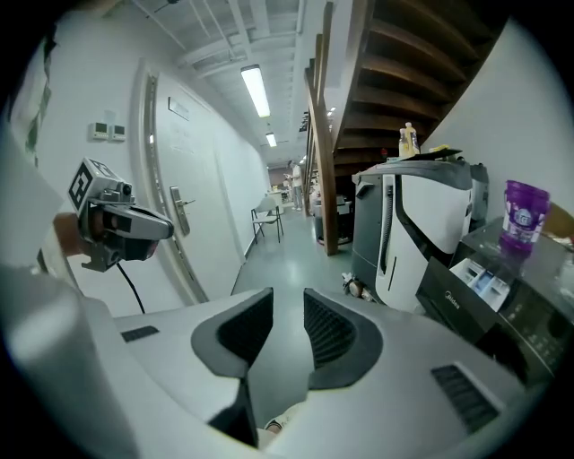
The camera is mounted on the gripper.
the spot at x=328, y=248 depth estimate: 1.8 metres.
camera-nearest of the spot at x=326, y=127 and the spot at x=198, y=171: The spot at x=198, y=171.
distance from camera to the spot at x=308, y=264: 1.7 metres.
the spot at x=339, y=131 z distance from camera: 1.1 metres.
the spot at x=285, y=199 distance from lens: 4.4 metres.
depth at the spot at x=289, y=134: 3.6 metres.
